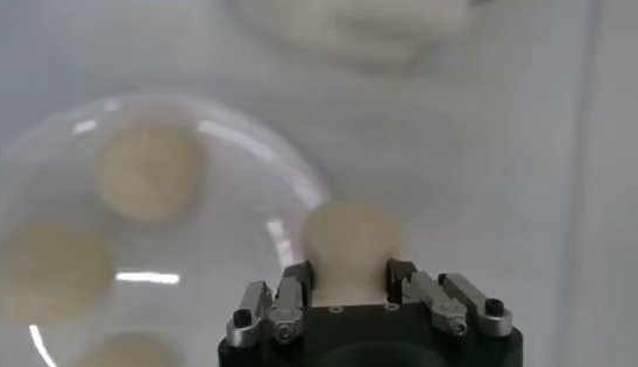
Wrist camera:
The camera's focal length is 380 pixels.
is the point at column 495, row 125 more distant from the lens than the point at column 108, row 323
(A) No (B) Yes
(B) Yes
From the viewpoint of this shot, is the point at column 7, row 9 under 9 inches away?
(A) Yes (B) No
(B) No
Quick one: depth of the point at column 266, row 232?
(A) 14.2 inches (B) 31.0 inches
(A) 14.2 inches
